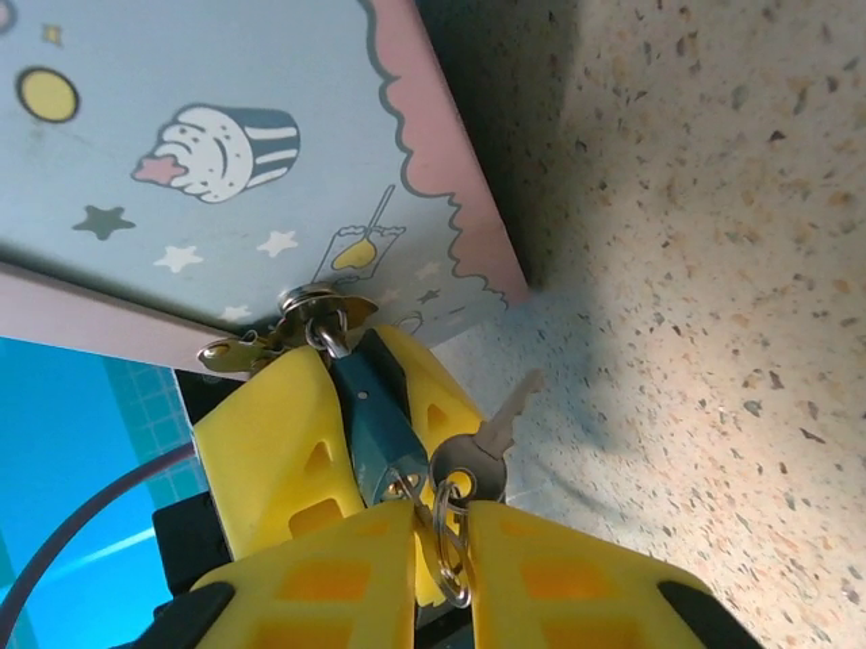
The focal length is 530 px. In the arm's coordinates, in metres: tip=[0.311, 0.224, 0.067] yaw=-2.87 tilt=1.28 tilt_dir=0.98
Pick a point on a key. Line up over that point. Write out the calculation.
Key: at (475, 459)
Going straight down, the gripper lands at: (732, 403)
Offset right in the image ≈ -0.010 m
Offset up in the image ≈ -0.003 m
Image right, in the arm's axes = (cos(yaw), sin(yaw)) = (cos(-2.87), sin(-2.87)) = (-0.963, -0.268)
Image up, in the arm's axes = (-sin(yaw), cos(yaw)) = (0.268, -0.963)
Move = offset right × image right + offset up × image up = -0.010 × (-0.963, -0.268) + (-0.003) × (0.268, -0.963) = (0.009, 0.006) m
Target = tip + move = (0.311, 0.224) + (0.009, 0.006) = (0.320, 0.230) m
Length of the move = √(0.009² + 0.006²) = 0.011 m
Lined up to begin with (within 0.02 m)? 0.011 < 0.02, so yes
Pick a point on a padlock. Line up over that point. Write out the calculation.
Padlock: at (375, 433)
Going straight down, the gripper lands at: (732, 403)
Offset right in the image ≈ -0.018 m
Offset up in the image ≈ 0.011 m (measured in the arm's xy plane; from this camera angle, the point appears below the landing spot)
Image right, in the arm's axes = (cos(yaw), sin(yaw)) = (cos(-2.87), sin(-2.87)) = (-0.963, -0.268)
Image up, in the arm's axes = (-sin(yaw), cos(yaw)) = (0.268, -0.963)
Move = offset right × image right + offset up × image up = -0.018 × (-0.963, -0.268) + 0.011 × (0.268, -0.963) = (0.020, -0.006) m
Target = tip + move = (0.311, 0.224) + (0.020, -0.006) = (0.331, 0.218) m
Length of the move = √(0.020² + (-0.006)²) = 0.021 m
Lined up to begin with (within 0.02 m)? 0.021 ≥ 0.02, so no
